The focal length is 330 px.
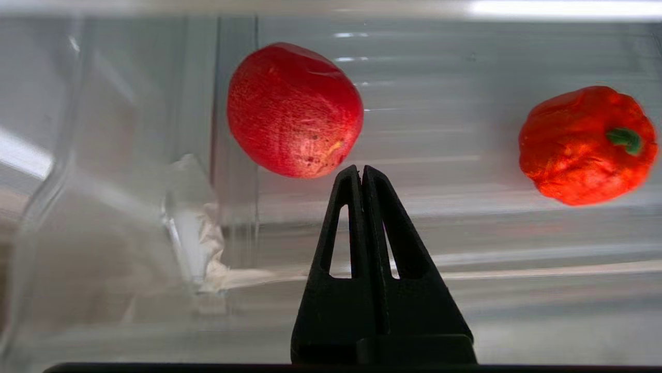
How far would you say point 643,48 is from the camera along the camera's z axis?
263 millimetres

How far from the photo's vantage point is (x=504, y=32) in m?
0.27

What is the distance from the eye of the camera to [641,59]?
0.26 meters

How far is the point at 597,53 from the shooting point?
26.1 cm

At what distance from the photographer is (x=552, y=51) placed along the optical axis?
26.2 centimetres
